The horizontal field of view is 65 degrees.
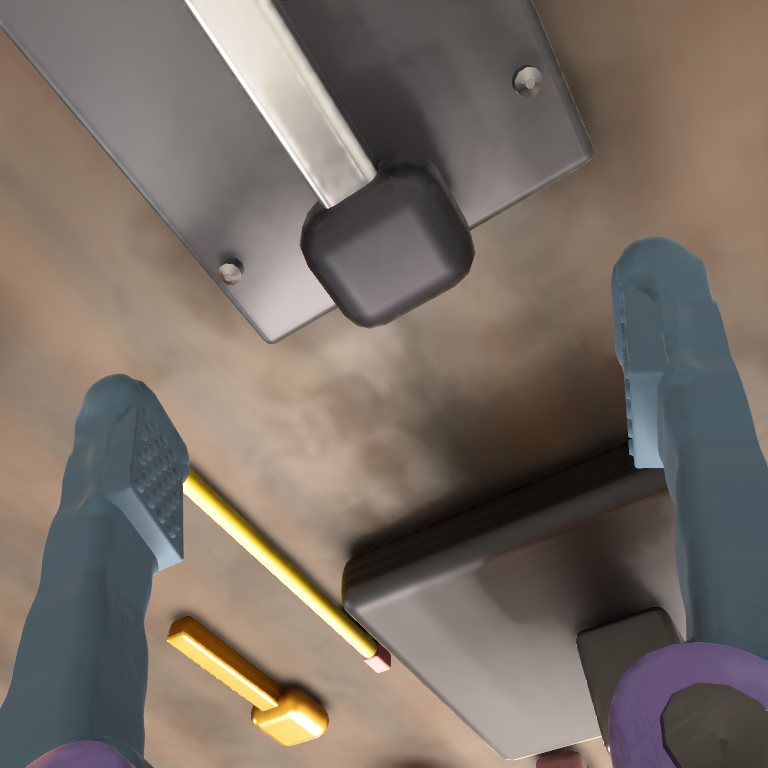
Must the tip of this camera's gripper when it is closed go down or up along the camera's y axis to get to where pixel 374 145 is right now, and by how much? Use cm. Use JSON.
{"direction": "up", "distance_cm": 5.1}

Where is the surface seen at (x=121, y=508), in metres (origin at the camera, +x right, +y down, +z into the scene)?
(-0.047, 0.022, 0.106)

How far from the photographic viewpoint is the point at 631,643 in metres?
0.202

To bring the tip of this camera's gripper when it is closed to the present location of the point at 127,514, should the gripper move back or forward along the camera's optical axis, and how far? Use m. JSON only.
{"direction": "back", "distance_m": 0.028}

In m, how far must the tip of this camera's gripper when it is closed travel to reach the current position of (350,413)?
0.063

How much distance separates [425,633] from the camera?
0.723 feet

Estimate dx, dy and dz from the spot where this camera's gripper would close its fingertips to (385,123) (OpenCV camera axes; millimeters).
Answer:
(1, -55, 2)

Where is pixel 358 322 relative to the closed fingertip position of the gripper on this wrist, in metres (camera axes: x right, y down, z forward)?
(-0.005, -0.009, 0.000)

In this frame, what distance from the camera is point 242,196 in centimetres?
14.8

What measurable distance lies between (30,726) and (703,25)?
17.9cm

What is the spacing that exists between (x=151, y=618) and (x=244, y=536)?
0.077 m

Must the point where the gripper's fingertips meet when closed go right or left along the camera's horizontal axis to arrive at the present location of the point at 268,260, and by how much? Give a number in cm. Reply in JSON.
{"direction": "left", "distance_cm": 2.9}

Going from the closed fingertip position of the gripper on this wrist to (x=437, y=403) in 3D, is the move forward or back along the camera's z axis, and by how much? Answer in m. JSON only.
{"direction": "forward", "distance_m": 0.058}

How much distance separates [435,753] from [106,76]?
338mm

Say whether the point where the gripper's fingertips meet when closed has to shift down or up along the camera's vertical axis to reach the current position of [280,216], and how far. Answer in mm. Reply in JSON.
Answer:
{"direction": "up", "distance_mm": 37}

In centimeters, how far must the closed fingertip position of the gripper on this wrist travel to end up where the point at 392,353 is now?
4.8

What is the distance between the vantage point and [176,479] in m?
0.130

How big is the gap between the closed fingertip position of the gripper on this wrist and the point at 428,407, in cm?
6.2

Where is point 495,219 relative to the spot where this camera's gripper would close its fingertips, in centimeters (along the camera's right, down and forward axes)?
(3.1, -3.9, 2.4)

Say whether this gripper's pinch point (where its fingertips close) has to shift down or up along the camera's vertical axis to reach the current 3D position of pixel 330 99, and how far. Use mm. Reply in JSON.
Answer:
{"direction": "up", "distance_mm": 50}
